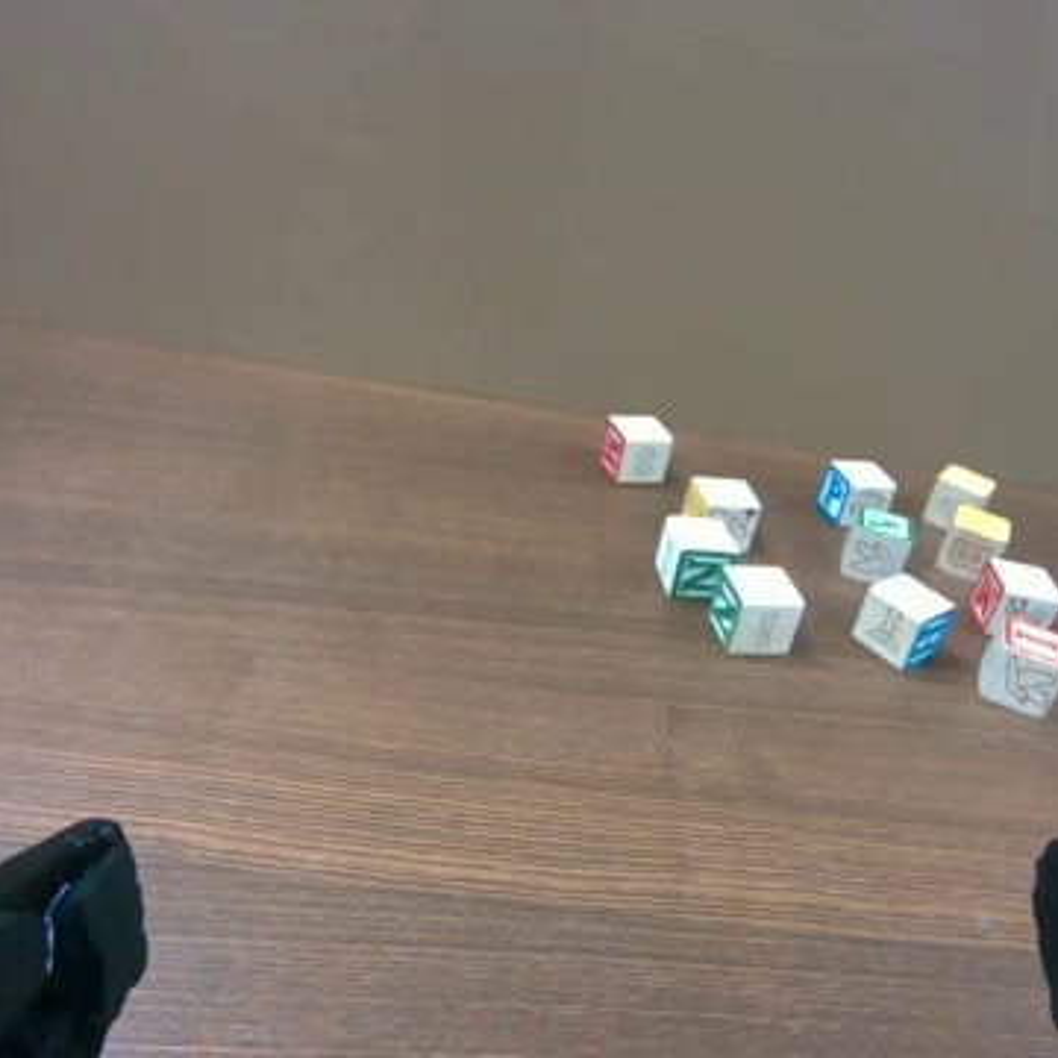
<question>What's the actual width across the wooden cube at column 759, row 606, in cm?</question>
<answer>4 cm</answer>
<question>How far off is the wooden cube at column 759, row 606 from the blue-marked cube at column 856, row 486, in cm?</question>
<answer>16 cm</answer>
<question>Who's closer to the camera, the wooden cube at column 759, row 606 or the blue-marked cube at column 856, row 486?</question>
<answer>the wooden cube</answer>
